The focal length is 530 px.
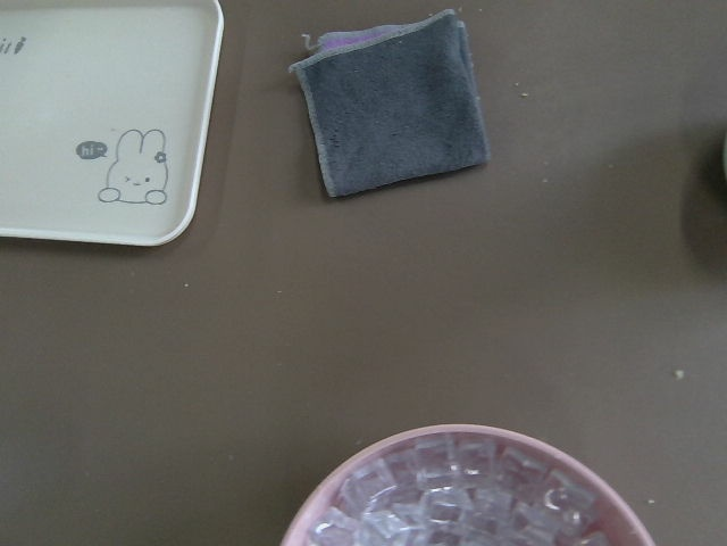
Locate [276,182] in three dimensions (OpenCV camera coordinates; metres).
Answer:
(-0.069, -0.069, 0.411)

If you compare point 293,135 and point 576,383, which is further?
point 293,135

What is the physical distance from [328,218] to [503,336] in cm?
15.4

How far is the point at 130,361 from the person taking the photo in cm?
40.3

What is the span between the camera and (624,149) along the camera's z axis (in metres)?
0.38

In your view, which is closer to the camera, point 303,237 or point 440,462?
point 440,462

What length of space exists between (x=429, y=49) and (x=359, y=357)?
238 mm

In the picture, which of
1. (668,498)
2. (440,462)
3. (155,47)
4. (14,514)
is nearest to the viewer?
(440,462)

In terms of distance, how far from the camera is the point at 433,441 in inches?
11.68

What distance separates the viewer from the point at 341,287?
389 mm

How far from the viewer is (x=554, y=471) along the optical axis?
29.1cm

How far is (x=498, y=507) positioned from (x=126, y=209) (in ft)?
1.14

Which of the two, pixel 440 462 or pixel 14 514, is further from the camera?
pixel 14 514

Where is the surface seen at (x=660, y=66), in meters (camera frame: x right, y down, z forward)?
(0.216, -0.149, 0.382)

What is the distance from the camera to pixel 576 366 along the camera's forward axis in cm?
35.6

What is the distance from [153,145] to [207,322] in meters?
0.15

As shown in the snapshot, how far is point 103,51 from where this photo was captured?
45.5 cm

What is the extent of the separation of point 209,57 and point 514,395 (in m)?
0.36

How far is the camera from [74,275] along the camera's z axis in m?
0.42

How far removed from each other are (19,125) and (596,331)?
496 mm

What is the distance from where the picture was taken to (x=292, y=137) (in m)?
0.42

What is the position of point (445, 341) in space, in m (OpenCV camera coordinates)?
(0.057, 0.050, 0.372)

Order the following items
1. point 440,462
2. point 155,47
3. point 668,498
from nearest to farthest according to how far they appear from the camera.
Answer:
point 440,462 → point 668,498 → point 155,47
